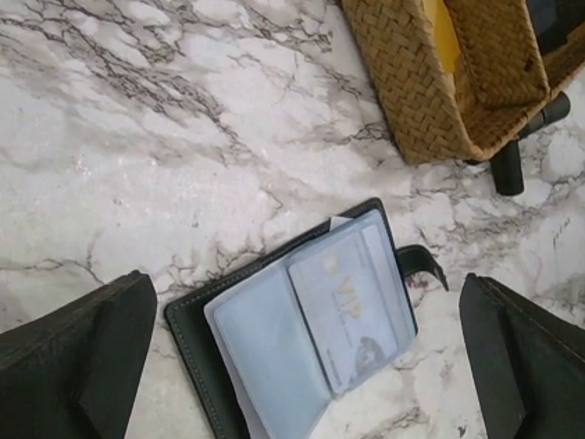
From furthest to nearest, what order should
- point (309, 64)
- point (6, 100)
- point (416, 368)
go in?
point (416, 368), point (309, 64), point (6, 100)

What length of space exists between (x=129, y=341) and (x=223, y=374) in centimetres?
16.6

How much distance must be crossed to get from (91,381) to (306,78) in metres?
0.250

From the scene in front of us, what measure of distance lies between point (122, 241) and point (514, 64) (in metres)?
0.289

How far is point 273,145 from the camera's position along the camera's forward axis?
0.316 m

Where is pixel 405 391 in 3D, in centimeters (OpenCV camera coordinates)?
(8.0, 12.1, 37.9)

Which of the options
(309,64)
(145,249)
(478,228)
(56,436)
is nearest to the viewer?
(56,436)

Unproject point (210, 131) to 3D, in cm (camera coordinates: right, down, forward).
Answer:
(-4.3, -4.7, 29.4)

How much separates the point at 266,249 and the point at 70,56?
0.139 meters

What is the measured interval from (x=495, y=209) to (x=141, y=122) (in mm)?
293

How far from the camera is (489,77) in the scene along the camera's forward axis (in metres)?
0.397

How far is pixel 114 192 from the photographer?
0.267 metres

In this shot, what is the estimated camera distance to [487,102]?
409mm

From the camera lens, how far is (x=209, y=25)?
293 mm

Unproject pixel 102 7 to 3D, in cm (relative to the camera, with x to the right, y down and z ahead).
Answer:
(-8.9, -10.0, 26.2)

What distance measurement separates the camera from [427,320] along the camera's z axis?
1.284 feet

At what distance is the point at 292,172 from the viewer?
1.063 feet

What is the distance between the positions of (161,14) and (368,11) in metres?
0.119

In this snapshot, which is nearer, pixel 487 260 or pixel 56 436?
pixel 56 436

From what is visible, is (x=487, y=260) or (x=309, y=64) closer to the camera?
(x=309, y=64)

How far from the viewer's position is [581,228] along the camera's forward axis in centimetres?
51.5

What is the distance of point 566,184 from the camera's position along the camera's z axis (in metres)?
0.499

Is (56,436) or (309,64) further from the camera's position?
(309,64)
